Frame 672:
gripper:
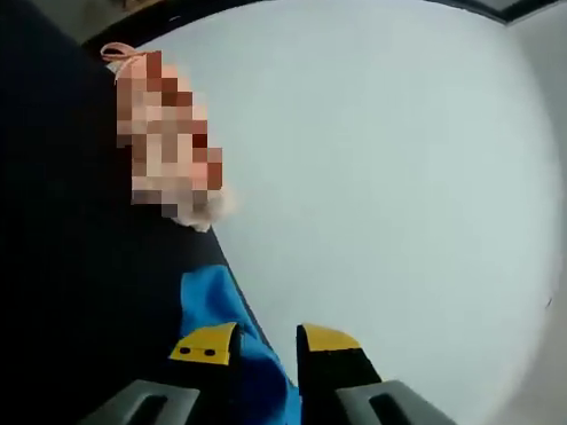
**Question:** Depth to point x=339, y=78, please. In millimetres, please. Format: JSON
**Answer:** {"estimate_mm": 398}

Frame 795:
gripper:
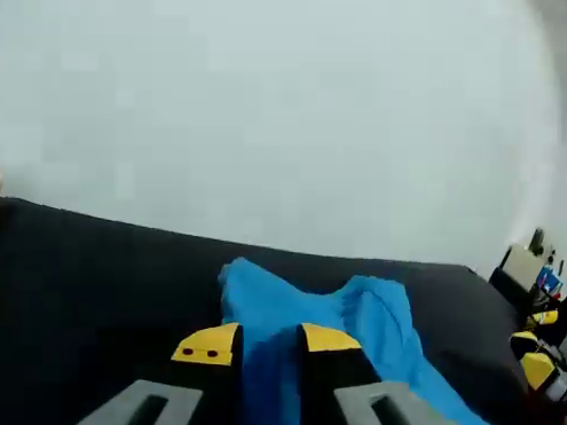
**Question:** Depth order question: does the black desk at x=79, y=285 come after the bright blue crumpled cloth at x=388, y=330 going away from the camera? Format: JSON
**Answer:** {"estimate": false}

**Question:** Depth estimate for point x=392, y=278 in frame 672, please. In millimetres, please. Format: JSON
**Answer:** {"estimate_mm": 450}

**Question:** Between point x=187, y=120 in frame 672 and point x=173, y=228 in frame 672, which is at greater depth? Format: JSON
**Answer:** {"estimate": "point x=173, y=228 in frame 672"}

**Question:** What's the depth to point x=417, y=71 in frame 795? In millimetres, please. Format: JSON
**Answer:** {"estimate_mm": 287}

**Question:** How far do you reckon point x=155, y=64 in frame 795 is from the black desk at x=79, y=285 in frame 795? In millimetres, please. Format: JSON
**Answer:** {"estimate_mm": 226}

